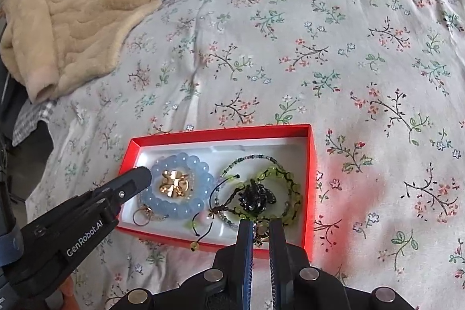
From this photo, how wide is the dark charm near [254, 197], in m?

About 0.022 metres

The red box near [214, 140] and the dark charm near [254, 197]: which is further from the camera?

The red box

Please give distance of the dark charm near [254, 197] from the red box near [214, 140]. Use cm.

About 6.7 centimetres

